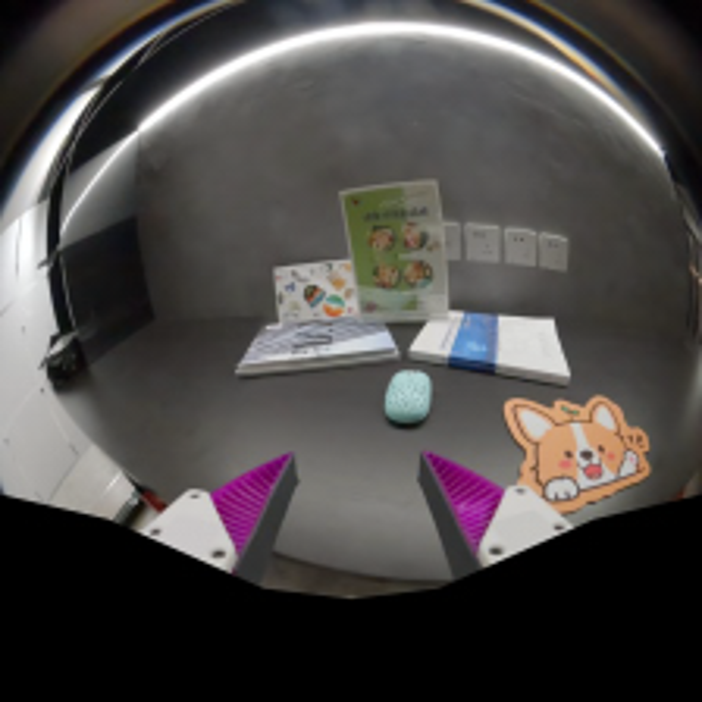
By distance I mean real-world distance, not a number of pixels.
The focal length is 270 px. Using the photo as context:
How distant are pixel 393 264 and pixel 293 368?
306 mm

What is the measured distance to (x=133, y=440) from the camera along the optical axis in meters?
0.318

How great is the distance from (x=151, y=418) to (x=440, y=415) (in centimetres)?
46.8

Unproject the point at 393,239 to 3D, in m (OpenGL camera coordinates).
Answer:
(0.089, 0.236, -0.549)

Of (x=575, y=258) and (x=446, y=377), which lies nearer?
(x=446, y=377)

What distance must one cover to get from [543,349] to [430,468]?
439mm

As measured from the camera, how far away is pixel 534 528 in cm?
6.1

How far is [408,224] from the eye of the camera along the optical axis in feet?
1.723

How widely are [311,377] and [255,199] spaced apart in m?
0.540

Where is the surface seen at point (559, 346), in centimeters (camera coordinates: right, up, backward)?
(41.0, 0.8, -42.5)

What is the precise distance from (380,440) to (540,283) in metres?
0.579

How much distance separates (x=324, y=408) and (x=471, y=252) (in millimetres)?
496

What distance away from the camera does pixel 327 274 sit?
26.45 inches

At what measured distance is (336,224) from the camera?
63.6 centimetres

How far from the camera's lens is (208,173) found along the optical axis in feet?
2.071

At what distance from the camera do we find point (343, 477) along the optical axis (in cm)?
27.0

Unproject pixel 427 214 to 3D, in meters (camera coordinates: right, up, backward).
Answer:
(0.158, 0.281, -0.505)

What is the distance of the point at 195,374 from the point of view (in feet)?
1.662

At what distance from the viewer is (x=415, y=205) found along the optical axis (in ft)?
1.649

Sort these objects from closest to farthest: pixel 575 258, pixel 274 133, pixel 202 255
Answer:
pixel 575 258 → pixel 274 133 → pixel 202 255

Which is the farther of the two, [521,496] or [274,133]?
[274,133]

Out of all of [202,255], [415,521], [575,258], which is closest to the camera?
[415,521]
